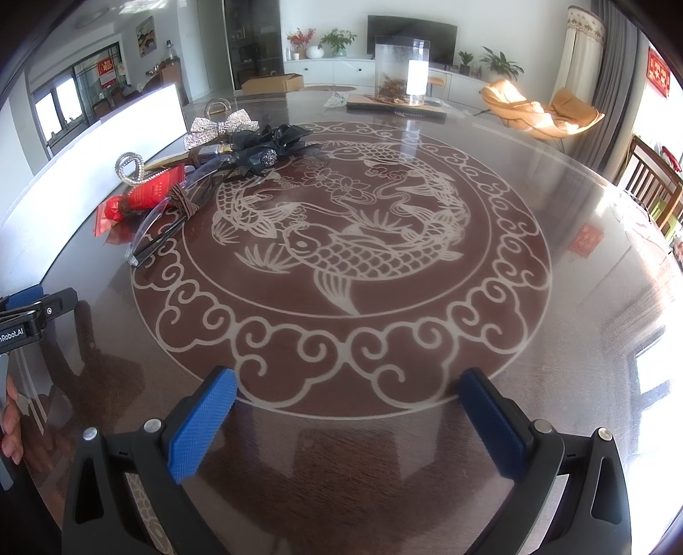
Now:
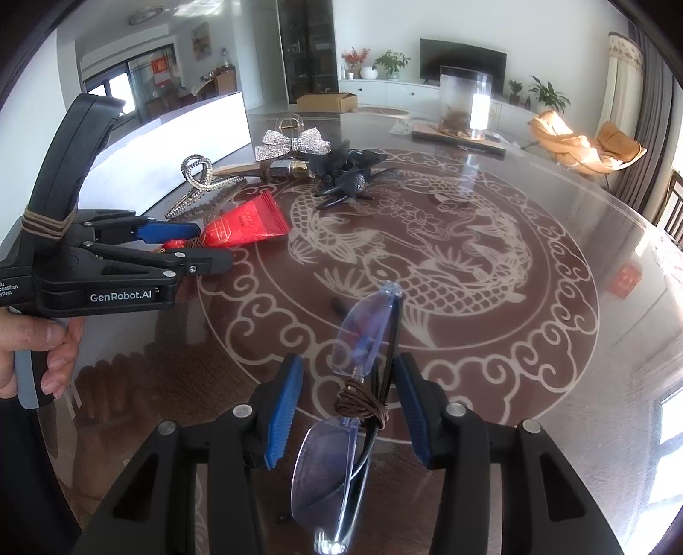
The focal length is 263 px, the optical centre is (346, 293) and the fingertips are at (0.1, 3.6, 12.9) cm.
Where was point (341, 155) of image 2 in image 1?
[264, 132]
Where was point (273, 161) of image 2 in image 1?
[202, 147]
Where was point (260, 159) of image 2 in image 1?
[189, 148]
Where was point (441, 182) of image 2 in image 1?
[371, 148]
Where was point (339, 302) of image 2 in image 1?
[258, 278]
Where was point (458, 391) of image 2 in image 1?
[386, 360]
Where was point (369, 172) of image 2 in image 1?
[292, 146]
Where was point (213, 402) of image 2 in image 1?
[148, 390]
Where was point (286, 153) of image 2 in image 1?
[214, 138]
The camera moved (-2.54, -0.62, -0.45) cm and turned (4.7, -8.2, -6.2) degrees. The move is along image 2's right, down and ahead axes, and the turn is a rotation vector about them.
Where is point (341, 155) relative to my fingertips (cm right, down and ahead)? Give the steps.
Same point in image 1: (264, 132)
Lens distortion: too large to triangulate
Depth ≈ 23.0 cm
Right of the camera ≈ -0.4 cm
Down from the camera ≈ -13.4 cm
From the fingertips = (right, down, depth) - fingertips = (-0.4, -13.4, 23.0) - (0.1, 3.6, 12.9) = (-0.5, -17.0, 10.1) cm
Between the fingers? no
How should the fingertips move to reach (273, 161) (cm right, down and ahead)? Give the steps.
Same point in image 1: (202, 147)
Lens distortion: too large to triangulate
Depth ≈ 26.0 cm
Right of the camera ≈ -8.1 cm
Down from the camera ≈ -14.8 cm
From the fingertips = (right, down, depth) - fingertips = (-8.1, -14.8, 26.0) - (0.1, 3.6, 12.9) = (-8.2, -18.4, 13.1) cm
Between the fingers? no
